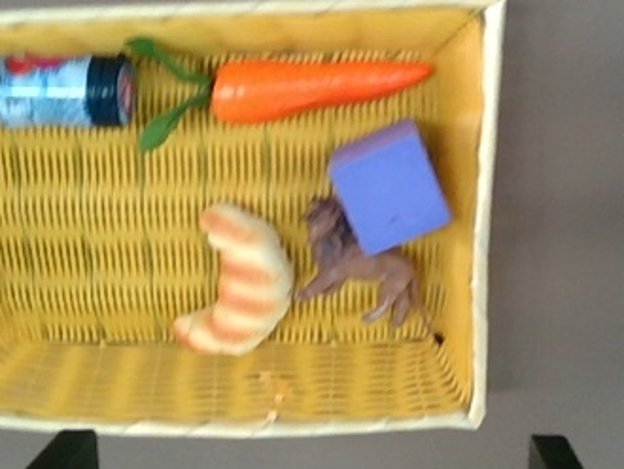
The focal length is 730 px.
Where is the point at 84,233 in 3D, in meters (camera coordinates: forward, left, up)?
(0.550, 0.166, 0.002)

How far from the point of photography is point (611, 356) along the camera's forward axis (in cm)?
55.2

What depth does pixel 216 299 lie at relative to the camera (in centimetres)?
55.9

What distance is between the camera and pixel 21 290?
572mm

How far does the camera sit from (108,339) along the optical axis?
0.582m

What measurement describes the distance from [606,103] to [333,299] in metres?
0.239

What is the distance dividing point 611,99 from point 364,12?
0.190 m

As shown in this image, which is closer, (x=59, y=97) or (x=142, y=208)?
(x=59, y=97)

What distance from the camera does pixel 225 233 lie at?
1.673ft

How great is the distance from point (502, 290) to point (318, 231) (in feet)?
0.489

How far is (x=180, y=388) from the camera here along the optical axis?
0.552 m

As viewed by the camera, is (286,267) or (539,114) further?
(286,267)

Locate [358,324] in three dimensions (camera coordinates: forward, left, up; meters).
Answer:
(0.552, -0.035, -0.066)

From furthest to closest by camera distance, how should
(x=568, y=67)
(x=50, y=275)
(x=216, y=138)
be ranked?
(x=50, y=275) → (x=216, y=138) → (x=568, y=67)

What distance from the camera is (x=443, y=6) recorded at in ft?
1.349

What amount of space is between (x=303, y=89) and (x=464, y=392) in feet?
0.766

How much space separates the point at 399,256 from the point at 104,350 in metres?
0.242

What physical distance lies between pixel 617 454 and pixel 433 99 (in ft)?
1.079

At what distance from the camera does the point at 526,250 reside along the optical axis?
527 millimetres

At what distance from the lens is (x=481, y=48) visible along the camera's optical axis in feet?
1.397

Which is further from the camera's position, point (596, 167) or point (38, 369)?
point (38, 369)

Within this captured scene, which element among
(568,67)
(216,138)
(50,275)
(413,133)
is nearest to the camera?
(413,133)

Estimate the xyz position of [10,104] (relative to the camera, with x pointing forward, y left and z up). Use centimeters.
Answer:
(46.6, 18.7, 8.1)
